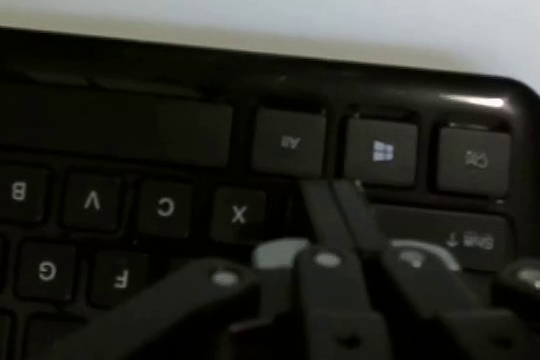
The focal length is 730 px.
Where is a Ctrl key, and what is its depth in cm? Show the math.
Pixel: (472, 159)
Edge pixels: (436, 158), (509, 165)
Size in pixels = √((509 − 436)² + (165 − 158)²) = 73 px
Actual size ≈ 1.9 cm
Distance from the camera = focal length × actual size ÷ size in pixels = 730 × 1.9 ÷ 73 = 19.0 cm
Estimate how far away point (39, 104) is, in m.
0.192
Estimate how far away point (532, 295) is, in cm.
11.6
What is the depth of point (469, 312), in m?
0.105
